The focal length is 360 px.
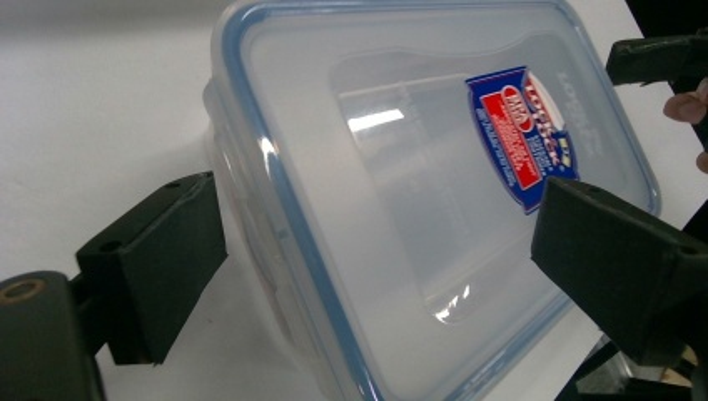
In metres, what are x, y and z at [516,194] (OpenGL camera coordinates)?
(0.055, 0.002, -0.123)

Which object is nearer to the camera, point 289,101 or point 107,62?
point 289,101

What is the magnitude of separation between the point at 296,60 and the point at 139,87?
8.1 cm

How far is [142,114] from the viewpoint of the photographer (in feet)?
0.458

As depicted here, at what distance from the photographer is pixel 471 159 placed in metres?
0.117

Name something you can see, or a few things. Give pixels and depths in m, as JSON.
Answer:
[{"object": "container", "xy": [401, 192], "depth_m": 0.103}]

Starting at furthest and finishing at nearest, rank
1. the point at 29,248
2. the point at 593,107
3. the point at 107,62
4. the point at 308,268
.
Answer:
1. the point at 593,107
2. the point at 107,62
3. the point at 29,248
4. the point at 308,268

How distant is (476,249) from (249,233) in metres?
0.088

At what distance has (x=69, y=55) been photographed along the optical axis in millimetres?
132

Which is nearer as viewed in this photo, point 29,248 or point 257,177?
point 257,177

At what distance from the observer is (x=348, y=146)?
9.9 centimetres

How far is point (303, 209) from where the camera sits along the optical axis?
8.8 cm

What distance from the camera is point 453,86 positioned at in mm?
122

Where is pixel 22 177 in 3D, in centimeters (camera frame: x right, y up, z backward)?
(-10.8, 0.7, -11.8)

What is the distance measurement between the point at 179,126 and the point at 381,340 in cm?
11.4

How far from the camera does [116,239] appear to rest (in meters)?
0.061

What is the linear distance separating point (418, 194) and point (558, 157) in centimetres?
7.2

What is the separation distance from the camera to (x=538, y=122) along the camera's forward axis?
13.9 cm
